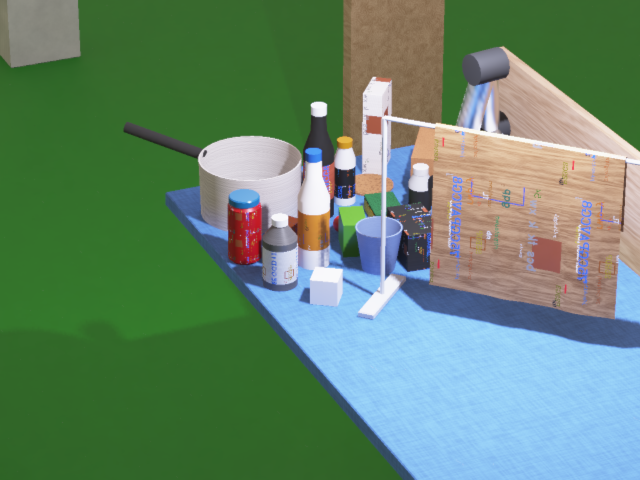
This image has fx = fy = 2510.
- how far away is the surface at (583, 341) from the camera in this shot
Give it in m.
= 4.45
- What depth does the camera see the bottle at pixel (344, 172) at? Give it in m.
= 4.89
- closest to cam between the surface at (395, 142) and the box at pixel (372, 124)?
= box at pixel (372, 124)
- I want to know how far the surface at (183, 369) is from the camera. Give it in m.
= 5.97
- Work out how far the surface at (342, 154) is from the camera's viewpoint. Give it in m.
= 4.88
- Measure the box at pixel (372, 124) to the bottle at pixel (344, 172), straight line. Give it in m.
= 0.15
- what is distance of the surface at (237, 258) to the camera
Give it in m.
= 4.69
- Quick sanity check: the surface at (491, 159) more than 3.1 metres out from the camera?
= Yes
